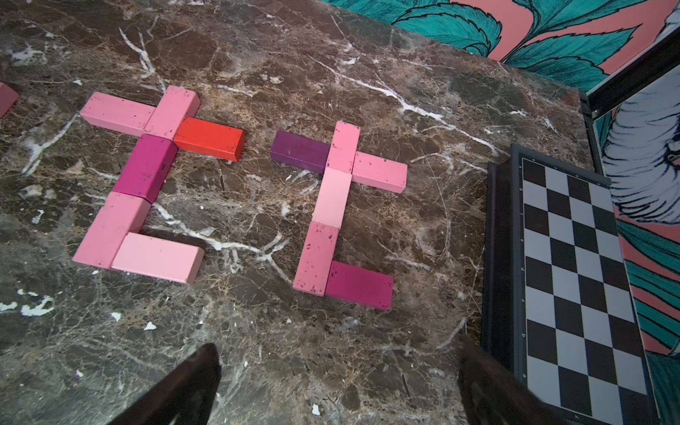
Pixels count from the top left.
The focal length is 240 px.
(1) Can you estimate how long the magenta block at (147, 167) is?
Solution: 2.3 in
